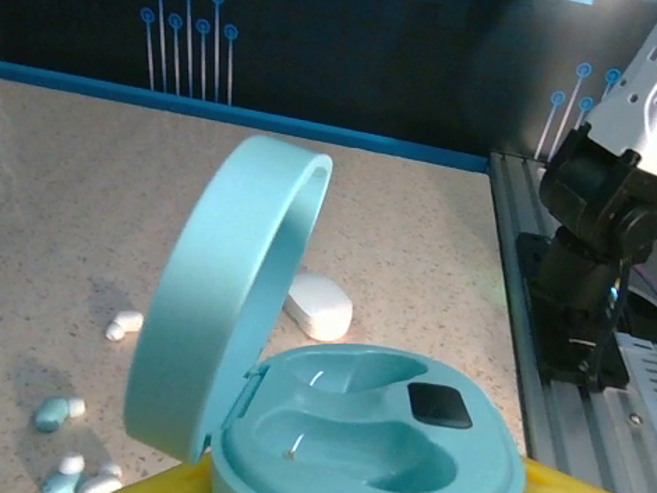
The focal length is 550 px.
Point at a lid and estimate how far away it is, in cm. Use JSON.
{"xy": [222, 291], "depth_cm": 6.0}
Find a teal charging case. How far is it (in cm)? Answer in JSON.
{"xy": [367, 469], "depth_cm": 6.8}
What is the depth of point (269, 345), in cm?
39.7
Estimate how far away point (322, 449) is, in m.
0.070
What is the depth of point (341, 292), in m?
0.415
